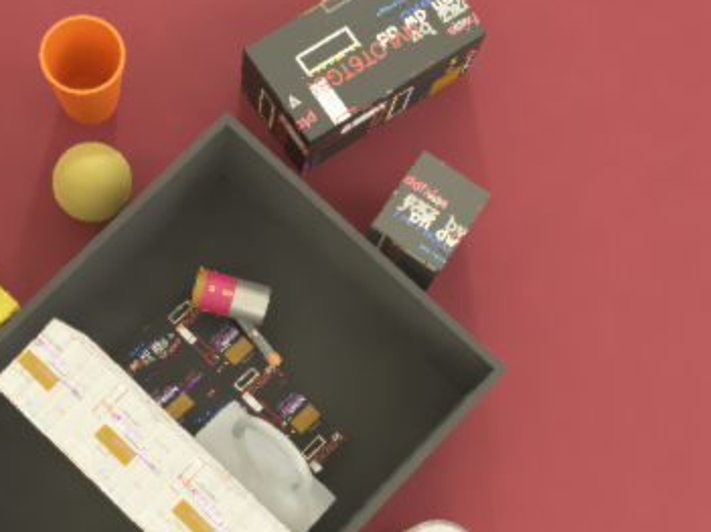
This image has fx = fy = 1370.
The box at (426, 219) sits 42.8 in from the camera.
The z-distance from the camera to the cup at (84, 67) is 47.0 in.
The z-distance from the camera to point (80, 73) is 47.2 in.
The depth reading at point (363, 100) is 45.0 in.
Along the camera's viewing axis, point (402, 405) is 45.6 in out.
